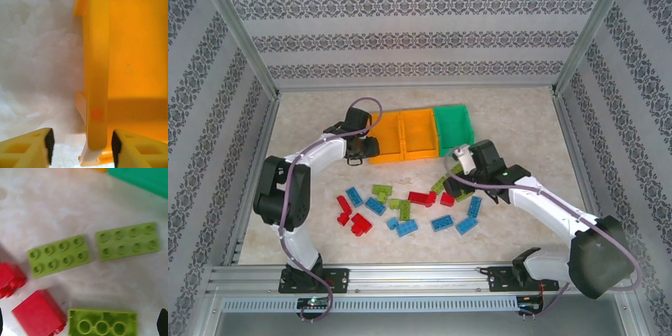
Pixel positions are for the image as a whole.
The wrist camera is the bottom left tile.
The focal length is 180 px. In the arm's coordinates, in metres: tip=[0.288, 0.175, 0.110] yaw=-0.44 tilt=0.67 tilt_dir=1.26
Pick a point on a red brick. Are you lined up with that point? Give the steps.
Red brick: pixel (40, 315)
Where the gripper would land if it went straight down: (88, 303)
Error right in the image ≈ -0.042 m
Error up in the image ≈ -0.008 m
Image right, in the arm's axes = (cos(yaw), sin(yaw)) = (cos(-0.44), sin(-0.44)) = (0.905, -0.426)
Image up, in the arm's axes = (-sin(yaw), cos(yaw)) = (0.426, 0.905)
Move = error right × image right + error up × image up = -0.042 × (0.905, -0.426) + (-0.008) × (0.426, 0.905) = (-0.041, 0.011) m
Target = tip + move = (0.288, 0.175) + (-0.041, 0.011) = (0.247, 0.186) m
Length of the move = √((-0.041)² + 0.011²) = 0.042 m
Lined up (within 0.02 m)? 0.042 ≥ 0.02, so no
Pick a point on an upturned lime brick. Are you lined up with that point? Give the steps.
Upturned lime brick: pixel (102, 327)
Where the gripper would land if it went straight down: (88, 303)
Error right in the image ≈ 0.014 m
Error up in the image ≈ -0.020 m
Image right, in the arm's axes = (cos(yaw), sin(yaw)) = (cos(-0.44), sin(-0.44)) = (0.905, -0.426)
Image up, in the arm's axes = (-sin(yaw), cos(yaw)) = (0.426, 0.905)
Move = error right × image right + error up × image up = 0.014 × (0.905, -0.426) + (-0.020) × (0.426, 0.905) = (0.004, -0.024) m
Target = tip + move = (0.288, 0.175) + (0.004, -0.024) = (0.292, 0.151) m
Length of the move = √(0.004² + (-0.024)²) = 0.024 m
Lined up (within 0.02 m)? 0.024 ≥ 0.02, so no
